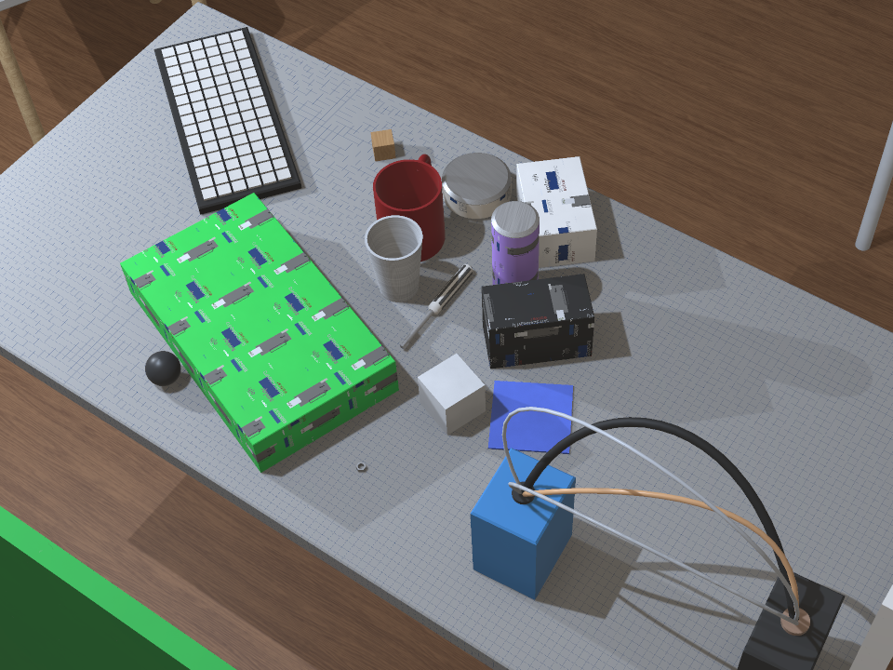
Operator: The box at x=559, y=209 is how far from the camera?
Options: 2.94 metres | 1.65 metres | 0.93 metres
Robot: 1.65 metres
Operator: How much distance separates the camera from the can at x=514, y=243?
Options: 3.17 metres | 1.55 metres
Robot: 1.55 metres
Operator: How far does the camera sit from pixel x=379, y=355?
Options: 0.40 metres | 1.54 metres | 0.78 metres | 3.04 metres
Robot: 1.54 metres
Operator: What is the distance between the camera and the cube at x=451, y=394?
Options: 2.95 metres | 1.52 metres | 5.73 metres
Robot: 1.52 metres
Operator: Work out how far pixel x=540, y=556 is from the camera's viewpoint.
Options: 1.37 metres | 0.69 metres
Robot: 1.37 metres
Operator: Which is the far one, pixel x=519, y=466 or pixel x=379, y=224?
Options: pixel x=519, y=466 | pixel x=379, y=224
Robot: pixel x=379, y=224
